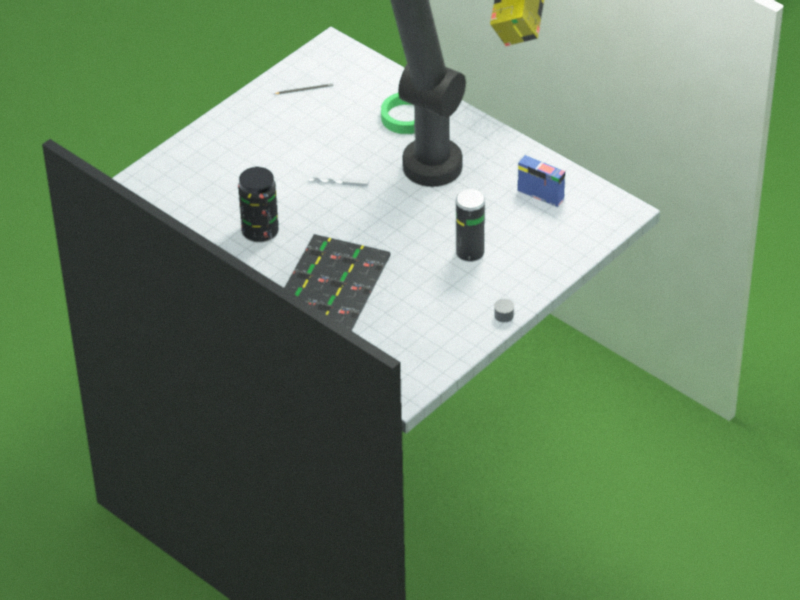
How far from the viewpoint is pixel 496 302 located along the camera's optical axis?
4342mm

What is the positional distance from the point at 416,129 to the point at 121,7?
1.955 meters

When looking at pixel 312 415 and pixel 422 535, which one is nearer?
pixel 312 415

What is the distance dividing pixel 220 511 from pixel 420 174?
0.763 m

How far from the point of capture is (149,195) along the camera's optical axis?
4.590 metres

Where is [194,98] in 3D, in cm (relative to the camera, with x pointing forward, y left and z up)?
(604.4, 50.0, 49.0)

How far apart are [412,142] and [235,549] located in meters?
0.863

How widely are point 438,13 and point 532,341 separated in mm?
763

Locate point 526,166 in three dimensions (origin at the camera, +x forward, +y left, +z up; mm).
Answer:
(4527, -230, 243)

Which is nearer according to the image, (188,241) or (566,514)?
(188,241)

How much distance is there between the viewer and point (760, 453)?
17.047 ft

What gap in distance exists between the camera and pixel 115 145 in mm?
5924

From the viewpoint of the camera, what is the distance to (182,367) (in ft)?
14.882

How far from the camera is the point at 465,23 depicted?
514.0 cm

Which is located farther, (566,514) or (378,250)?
(566,514)

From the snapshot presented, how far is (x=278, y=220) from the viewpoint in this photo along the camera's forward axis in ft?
14.737

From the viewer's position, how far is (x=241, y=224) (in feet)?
14.714
